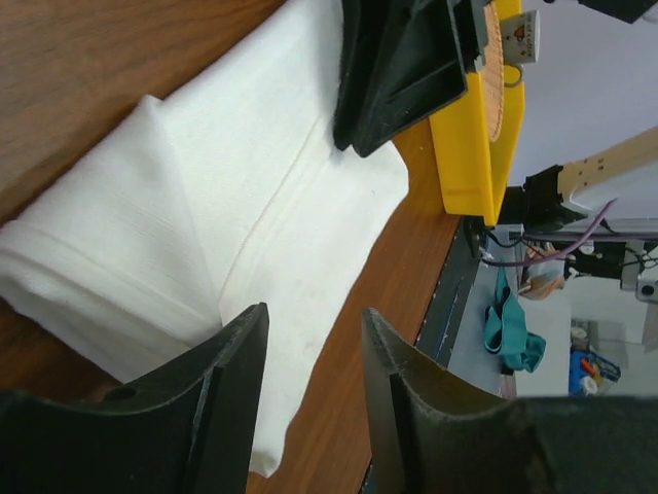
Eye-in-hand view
What's the z-distance of the spot at pixel (134,262) from the camera (cm)? Round it. Return JSON.
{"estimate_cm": 13}
How far off is the spot at pixel (192,120) from whoever took this picture (cm)? Round it. Return JSON.
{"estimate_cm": 16}
In terms of distance to the camera, which is greater: the spot at pixel (483,424) or the spot at pixel (326,369)? Return JSON.
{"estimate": "spot at pixel (326,369)"}
